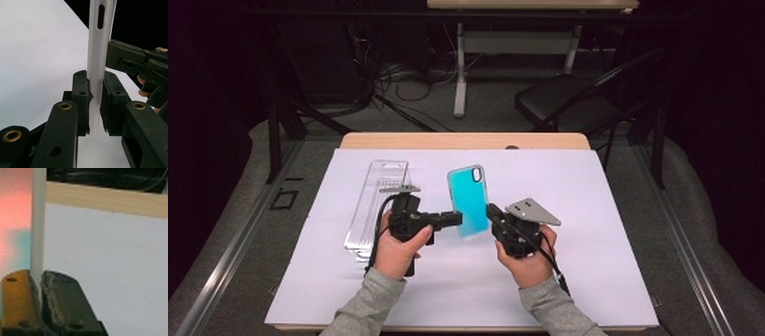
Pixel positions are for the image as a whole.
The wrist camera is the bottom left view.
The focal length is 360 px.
[INFO] deeper object, point 132,320 vs point 162,258: Point 162,258
[INFO] deeper object, point 70,187 vs point 163,267: Point 70,187
[INFO] deeper object, point 90,297 vs point 19,241: Point 90,297
[INFO] point 58,198 camera distance: 0.507 meters
[INFO] Distance (point 162,258, point 132,320): 0.089 meters
[INFO] real distance point 90,297 to point 70,187: 0.256 meters
